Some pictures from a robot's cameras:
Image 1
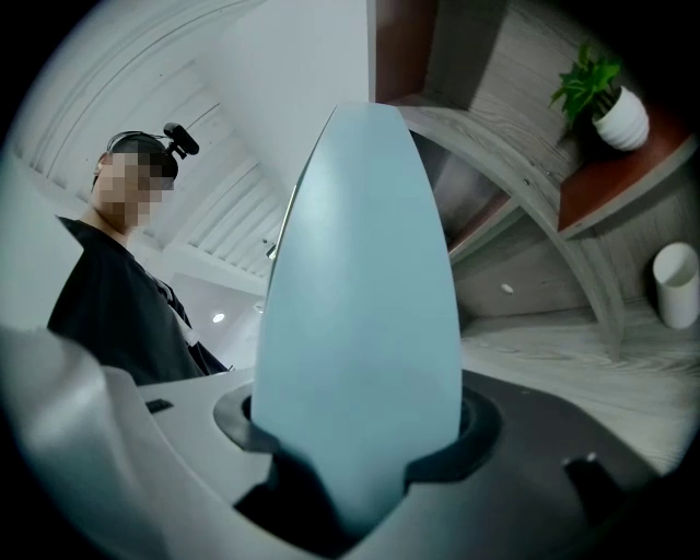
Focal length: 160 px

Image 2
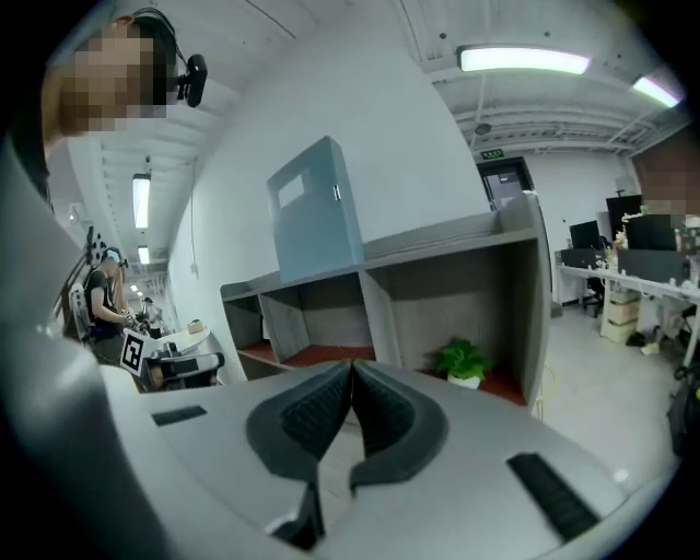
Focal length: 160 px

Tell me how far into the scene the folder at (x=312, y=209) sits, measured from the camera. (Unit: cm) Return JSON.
{"result_cm": 36.7}

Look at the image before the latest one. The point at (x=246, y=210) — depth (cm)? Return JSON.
{"result_cm": 181.6}

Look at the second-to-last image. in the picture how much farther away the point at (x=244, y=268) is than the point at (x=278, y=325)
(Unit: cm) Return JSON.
{"result_cm": 242.1}

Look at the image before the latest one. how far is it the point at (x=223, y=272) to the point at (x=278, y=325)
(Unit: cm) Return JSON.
{"result_cm": 247.6}

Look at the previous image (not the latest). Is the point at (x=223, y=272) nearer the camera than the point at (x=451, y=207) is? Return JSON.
{"result": false}

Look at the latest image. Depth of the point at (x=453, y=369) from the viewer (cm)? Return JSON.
{"result_cm": 28.2}

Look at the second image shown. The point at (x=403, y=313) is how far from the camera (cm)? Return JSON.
{"result_cm": 38.2}

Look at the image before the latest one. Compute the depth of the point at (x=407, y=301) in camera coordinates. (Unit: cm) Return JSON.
{"result_cm": 6.5}

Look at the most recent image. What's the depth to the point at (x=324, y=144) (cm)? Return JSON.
{"result_cm": 33.3}

